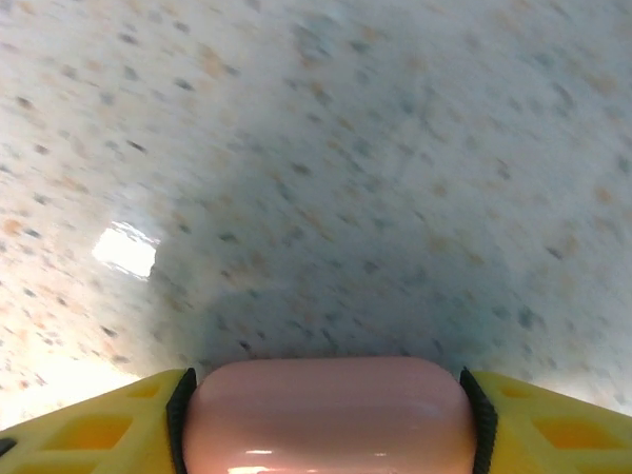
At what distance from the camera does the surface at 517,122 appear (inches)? Approximately 3.0 in.
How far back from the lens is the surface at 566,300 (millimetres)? Approximately 88 mm.
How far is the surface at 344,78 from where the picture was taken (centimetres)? Approximately 7.4 cm.
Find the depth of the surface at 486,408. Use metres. Approximately 0.074 m.
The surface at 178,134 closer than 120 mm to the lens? Yes.
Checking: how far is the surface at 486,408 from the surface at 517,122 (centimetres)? Approximately 5.3 cm.
